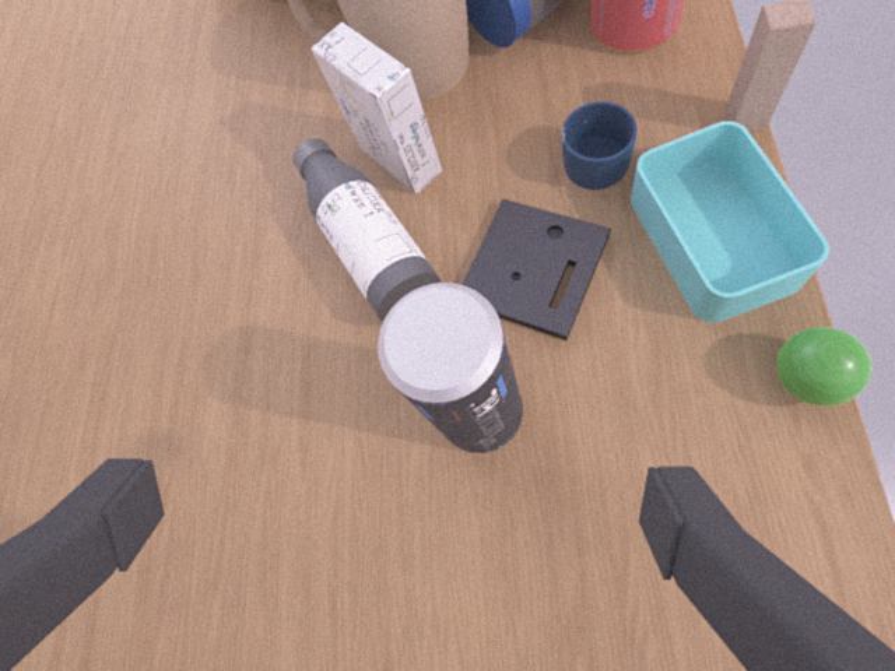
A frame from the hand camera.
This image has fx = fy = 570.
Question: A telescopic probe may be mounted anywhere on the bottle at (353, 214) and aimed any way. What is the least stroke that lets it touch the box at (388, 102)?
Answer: 20 millimetres

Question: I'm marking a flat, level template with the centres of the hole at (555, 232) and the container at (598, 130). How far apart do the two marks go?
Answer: 66 millimetres

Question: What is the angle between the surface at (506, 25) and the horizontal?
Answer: 90°

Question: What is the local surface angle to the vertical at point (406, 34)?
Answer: 4°

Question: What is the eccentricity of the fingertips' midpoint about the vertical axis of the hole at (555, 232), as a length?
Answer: 193 millimetres

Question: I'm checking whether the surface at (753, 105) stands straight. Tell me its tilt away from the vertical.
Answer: 0°

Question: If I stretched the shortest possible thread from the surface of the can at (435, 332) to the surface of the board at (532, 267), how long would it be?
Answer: 36 millimetres

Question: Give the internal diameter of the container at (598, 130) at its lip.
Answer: 44 millimetres

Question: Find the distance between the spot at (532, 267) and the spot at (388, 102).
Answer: 136 millimetres

